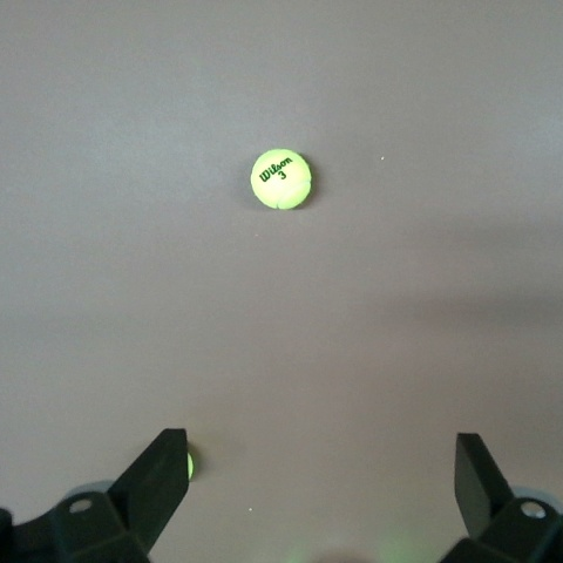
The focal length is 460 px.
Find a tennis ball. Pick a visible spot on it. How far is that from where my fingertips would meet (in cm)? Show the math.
Where the fingertips would meet: pixel (322, 458), depth ≈ 16.4 cm
Tennis ball: pixel (280, 176), depth ≈ 49.9 cm
Forward = object depth − fingertip depth = 49.9 − 16.4 = 33.5 cm
Right of the fingertips ≈ -6.6 cm
Down from the fingertips ≈ -18.3 cm
Distance = √(forward² + right² + down²) = √(33.5² + (-6.6)² + (-18.3)²) = 38.7 cm
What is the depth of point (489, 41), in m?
0.527
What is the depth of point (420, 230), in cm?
57.4
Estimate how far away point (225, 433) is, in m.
0.635
